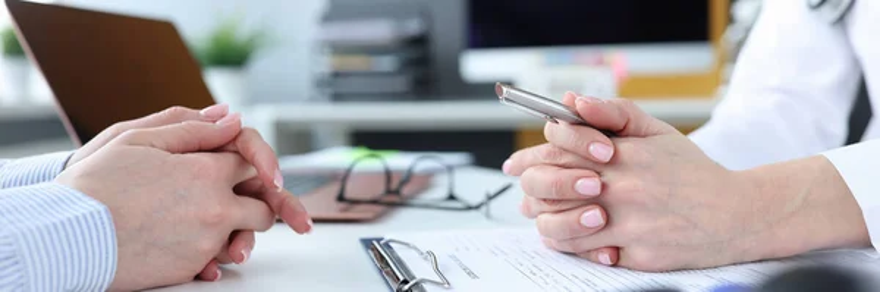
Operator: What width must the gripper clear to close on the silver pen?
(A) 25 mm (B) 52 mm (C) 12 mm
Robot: C
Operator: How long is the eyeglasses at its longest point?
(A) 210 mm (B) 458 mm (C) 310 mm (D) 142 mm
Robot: D
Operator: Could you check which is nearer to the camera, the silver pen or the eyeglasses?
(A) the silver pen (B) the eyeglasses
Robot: A
